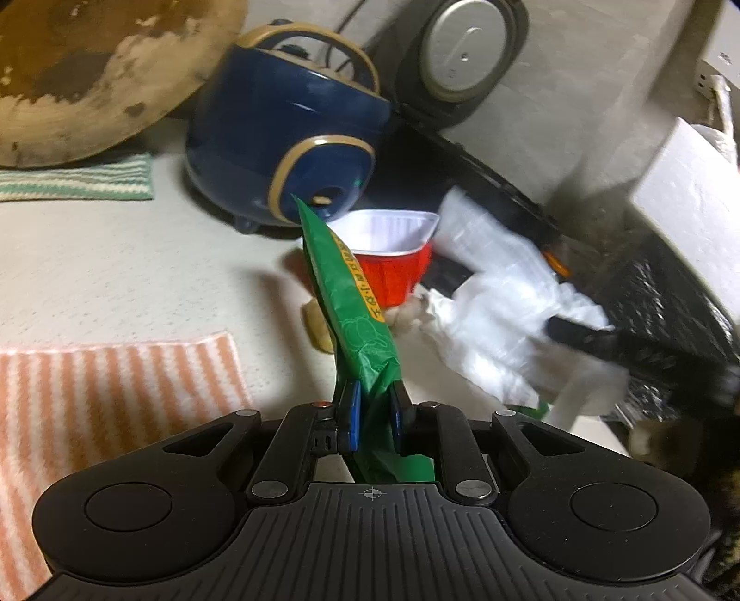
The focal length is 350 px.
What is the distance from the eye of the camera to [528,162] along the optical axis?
1.962ft

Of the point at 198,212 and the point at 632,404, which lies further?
the point at 632,404

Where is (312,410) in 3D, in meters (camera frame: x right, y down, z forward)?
(-0.017, 0.031, 0.097)

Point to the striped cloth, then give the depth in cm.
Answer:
(110,392), 15.8 cm

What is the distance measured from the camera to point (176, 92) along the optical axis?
0.28m

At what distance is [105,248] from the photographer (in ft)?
0.76

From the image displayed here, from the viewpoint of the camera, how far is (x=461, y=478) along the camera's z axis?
6.3cm

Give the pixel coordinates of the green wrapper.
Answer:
(354, 305)

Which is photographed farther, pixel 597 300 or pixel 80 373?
pixel 597 300

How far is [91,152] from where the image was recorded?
0.822 feet

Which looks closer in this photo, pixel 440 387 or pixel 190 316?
pixel 190 316

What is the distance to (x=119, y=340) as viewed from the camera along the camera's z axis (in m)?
0.19

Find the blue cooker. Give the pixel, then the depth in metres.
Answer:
(282, 138), 0.268 metres

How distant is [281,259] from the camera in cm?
35.1

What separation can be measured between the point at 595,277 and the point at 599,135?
0.29 metres

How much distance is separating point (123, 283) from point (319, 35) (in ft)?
0.98

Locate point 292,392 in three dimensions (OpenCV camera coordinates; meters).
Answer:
(-0.056, 0.063, 0.242)

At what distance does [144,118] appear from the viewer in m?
0.28

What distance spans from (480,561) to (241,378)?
0.676ft

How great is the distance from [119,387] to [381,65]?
529mm

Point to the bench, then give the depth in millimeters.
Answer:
(115, 272), 224 millimeters
